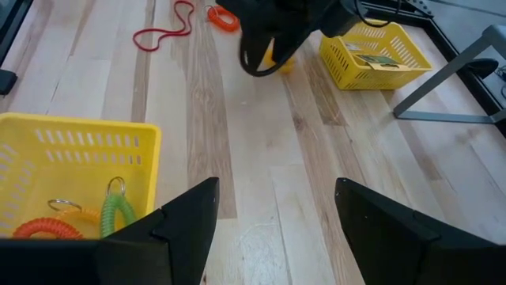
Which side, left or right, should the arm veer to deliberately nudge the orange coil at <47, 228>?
Left
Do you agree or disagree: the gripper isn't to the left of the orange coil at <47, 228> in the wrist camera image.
Agree
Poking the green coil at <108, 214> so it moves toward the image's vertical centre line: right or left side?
Left
